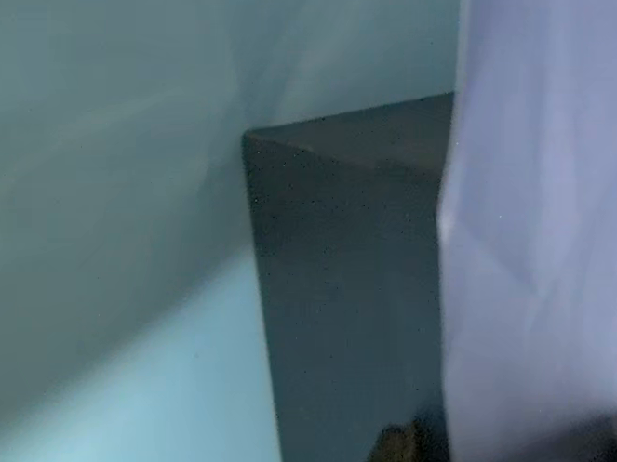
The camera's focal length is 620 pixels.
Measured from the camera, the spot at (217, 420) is 14.1 centimetres away.
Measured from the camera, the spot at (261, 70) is 12.9 centimetres away.
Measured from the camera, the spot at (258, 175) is 12.8 centimetres away.
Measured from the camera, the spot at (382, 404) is 10.5 centimetres away.
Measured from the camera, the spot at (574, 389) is 9.2 centimetres away.
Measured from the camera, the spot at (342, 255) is 10.6 centimetres away.
